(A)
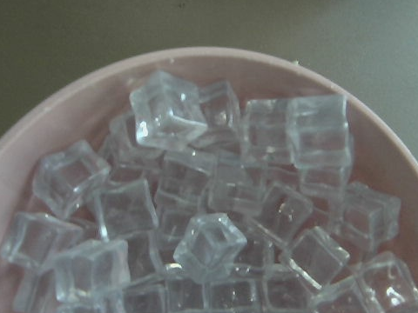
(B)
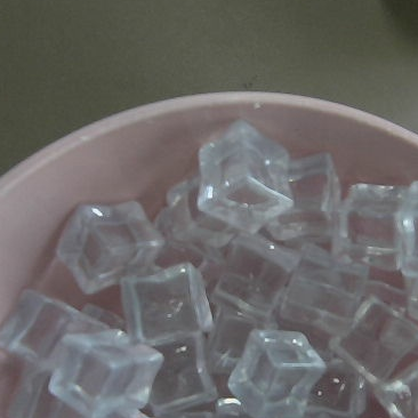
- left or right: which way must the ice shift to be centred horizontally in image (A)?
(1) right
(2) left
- 1
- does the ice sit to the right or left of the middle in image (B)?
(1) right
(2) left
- 2
